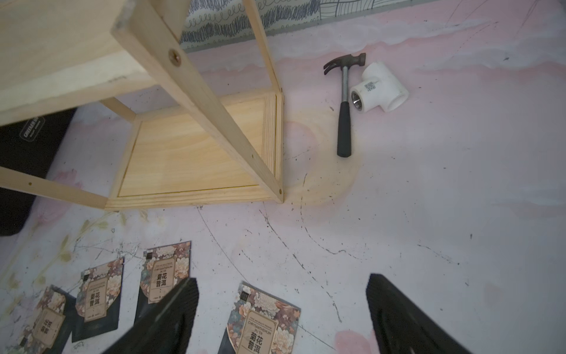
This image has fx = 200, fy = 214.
(1) Should the robot shift its gripper right or left to close the space between the gripper and the hammer @ column 345, row 62?
Solution: right
(2) Is the gripper to the right or left of the white pipe fitting @ column 380, row 90 in the image?
Solution: left
